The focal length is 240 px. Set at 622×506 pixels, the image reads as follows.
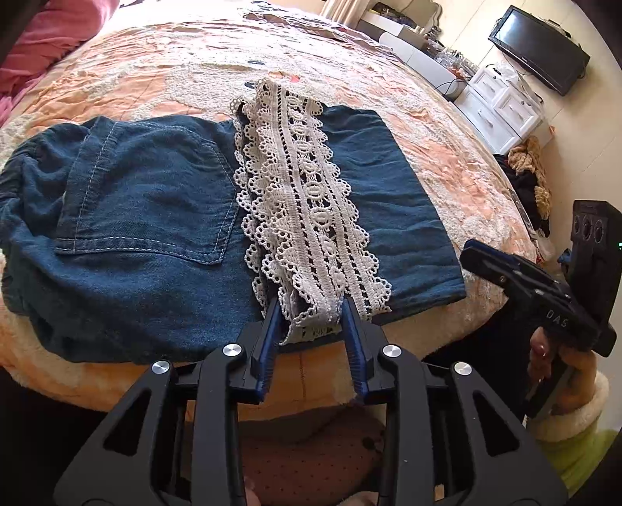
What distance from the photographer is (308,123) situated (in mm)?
185

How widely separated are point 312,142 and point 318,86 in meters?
0.211

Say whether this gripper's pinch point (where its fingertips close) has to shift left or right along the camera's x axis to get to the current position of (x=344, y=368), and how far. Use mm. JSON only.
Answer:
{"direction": "right", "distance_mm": 24}

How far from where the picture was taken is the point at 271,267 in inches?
4.82

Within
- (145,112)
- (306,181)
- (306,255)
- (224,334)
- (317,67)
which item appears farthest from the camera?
(317,67)

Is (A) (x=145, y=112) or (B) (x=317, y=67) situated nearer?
(A) (x=145, y=112)

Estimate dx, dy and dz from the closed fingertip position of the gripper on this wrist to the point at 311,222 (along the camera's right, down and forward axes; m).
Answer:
(0.001, -0.050, 0.010)

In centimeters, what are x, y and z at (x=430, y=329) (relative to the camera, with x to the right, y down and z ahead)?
(10.5, 7.1, 18.2)

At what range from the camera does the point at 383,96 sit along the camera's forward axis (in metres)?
0.410

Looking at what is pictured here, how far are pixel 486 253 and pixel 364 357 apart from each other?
0.457ft

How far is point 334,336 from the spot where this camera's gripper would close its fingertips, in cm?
2.2

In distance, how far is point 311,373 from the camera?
5.55 inches

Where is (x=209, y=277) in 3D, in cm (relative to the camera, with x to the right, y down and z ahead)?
(-5.3, 1.5, 11.7)

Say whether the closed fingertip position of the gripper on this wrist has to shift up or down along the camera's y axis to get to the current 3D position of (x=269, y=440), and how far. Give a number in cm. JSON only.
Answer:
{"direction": "down", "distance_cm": 26.8}

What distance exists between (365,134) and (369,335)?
0.692 feet

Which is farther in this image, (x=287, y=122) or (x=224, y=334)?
(x=287, y=122)

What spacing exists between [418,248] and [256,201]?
0.125 metres

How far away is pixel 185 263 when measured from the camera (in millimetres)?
108

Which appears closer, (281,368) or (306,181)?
(281,368)

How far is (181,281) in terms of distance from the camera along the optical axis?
101 millimetres

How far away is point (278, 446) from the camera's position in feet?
0.913

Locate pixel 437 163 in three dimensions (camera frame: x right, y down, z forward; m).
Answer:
(0.199, -0.132, 0.321)

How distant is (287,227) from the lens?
13.2cm

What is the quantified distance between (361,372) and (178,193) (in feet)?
0.422

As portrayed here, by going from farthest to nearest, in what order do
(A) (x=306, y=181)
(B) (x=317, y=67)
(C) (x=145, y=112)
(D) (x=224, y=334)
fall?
(B) (x=317, y=67)
(C) (x=145, y=112)
(A) (x=306, y=181)
(D) (x=224, y=334)

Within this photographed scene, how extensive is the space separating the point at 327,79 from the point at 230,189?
0.340 meters

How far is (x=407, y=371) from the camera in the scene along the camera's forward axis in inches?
2.56
